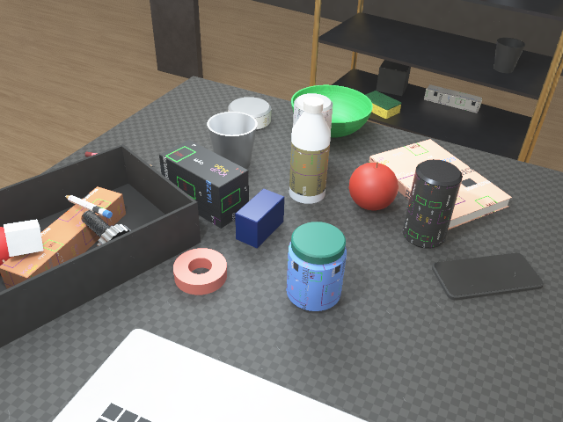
### depth from camera for pixel (x=157, y=238)
A: 75 cm B: 38 cm
A

### Is the block at pixel (x=259, y=218) further away from the camera than pixel (x=62, y=127)?
A: No B: Yes
A

### 160 cm: is the phone at pixel (x=486, y=276) farther than that from the camera?
A: Yes B: No
B

### Which one is more distant from the lens: pixel (x=340, y=96) or pixel (x=144, y=258)?
A: pixel (x=340, y=96) B: pixel (x=144, y=258)
A

